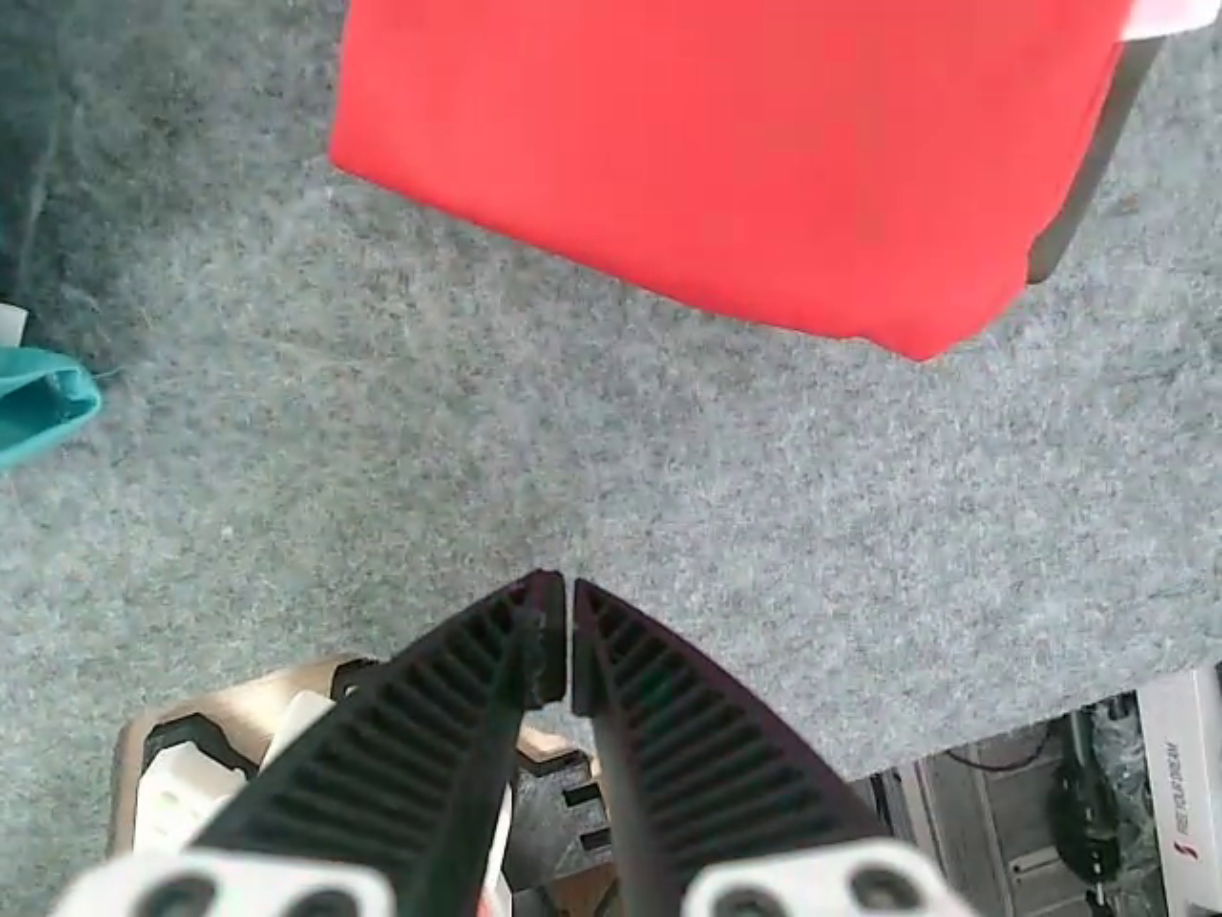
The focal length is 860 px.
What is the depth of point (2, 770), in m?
0.24
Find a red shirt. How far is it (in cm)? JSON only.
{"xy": [726, 132], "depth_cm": 17.1}
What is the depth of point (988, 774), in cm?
118.3
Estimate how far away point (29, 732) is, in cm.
24.2
